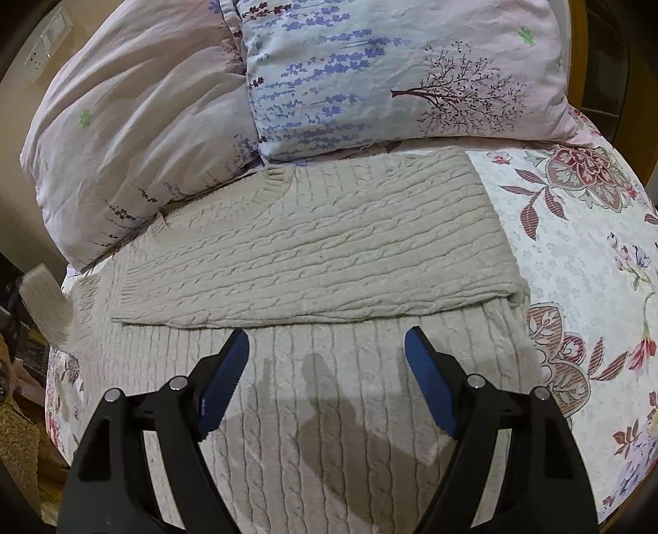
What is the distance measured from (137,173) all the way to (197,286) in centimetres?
17.1

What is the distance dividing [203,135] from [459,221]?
0.259 metres

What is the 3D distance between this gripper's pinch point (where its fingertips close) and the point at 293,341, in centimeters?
3.6

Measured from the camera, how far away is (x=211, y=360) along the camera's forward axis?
0.277ft

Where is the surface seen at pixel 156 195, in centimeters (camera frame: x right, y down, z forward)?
(-21.8, -9.2, 25.6)

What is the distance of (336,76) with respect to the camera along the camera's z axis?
0.564 ft

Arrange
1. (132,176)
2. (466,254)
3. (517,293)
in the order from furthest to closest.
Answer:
(132,176) > (466,254) > (517,293)

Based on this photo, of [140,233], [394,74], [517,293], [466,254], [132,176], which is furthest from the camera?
[140,233]

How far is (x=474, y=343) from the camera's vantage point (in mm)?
120

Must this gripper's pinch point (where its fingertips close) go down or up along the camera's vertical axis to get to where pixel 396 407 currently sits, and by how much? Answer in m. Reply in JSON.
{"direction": "down", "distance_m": 0.038}

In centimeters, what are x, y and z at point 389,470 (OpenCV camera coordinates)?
(3.2, 10.6, 9.8)

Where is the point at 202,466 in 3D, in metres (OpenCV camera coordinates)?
(-0.031, 0.049, 0.042)

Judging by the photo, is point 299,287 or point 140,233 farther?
point 140,233

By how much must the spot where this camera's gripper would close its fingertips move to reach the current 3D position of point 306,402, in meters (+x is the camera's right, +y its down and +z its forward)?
(-0.014, 0.042, 0.003)

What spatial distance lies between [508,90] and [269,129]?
238 millimetres

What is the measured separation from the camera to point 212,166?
253 millimetres

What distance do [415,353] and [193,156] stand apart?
0.283m

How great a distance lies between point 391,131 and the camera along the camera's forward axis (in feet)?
0.676

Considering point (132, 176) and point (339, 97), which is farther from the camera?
point (132, 176)

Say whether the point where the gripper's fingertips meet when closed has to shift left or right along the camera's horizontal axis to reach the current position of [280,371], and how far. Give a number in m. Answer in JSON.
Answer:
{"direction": "left", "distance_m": 0.031}

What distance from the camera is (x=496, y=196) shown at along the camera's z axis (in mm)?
172

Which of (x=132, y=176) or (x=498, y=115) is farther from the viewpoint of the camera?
(x=132, y=176)

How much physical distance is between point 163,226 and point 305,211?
21.0 centimetres

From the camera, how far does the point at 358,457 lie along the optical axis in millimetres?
106

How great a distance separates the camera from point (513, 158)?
0.184m

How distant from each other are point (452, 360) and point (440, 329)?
5.0 centimetres

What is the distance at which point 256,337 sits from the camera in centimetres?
16.3
